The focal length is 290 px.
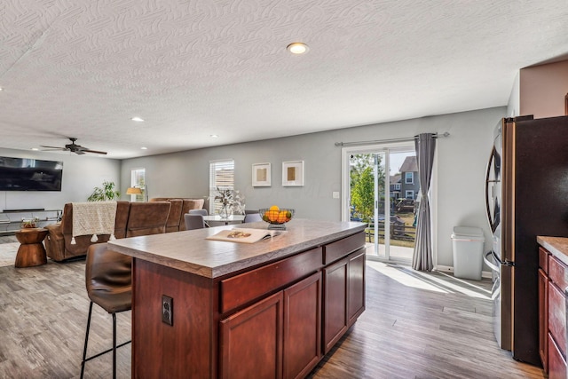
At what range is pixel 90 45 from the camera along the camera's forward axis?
2270 millimetres

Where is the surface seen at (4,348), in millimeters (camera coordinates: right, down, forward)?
(-2045, 1164, 2100)

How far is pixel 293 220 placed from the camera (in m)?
2.92

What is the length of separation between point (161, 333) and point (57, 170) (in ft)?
31.0

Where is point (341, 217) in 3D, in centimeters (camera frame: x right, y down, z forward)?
(104, 51, 519)

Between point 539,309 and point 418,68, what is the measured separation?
2145 mm

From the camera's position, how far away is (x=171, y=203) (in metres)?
6.04

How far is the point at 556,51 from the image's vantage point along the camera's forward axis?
2369 millimetres

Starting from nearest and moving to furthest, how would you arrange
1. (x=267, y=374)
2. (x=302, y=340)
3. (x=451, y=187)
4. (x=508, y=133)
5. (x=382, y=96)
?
(x=267, y=374)
(x=302, y=340)
(x=508, y=133)
(x=382, y=96)
(x=451, y=187)

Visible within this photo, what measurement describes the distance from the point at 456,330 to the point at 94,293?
2.78 metres

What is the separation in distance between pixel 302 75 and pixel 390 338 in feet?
8.23

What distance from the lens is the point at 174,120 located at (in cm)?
468

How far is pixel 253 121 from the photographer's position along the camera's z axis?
4699 millimetres

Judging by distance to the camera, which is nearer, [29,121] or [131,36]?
[131,36]

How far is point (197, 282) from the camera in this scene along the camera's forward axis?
3.84 ft

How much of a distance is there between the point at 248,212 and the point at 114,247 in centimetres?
400

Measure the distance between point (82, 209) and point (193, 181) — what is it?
3356 mm

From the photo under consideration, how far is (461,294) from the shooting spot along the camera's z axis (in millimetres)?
3301

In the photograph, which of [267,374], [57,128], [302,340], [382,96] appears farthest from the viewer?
[57,128]

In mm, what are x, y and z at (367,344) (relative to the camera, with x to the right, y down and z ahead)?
(649, 1203, 2219)

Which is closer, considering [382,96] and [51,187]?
[382,96]

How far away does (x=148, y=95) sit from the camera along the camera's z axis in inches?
137

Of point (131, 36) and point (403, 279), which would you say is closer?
point (131, 36)
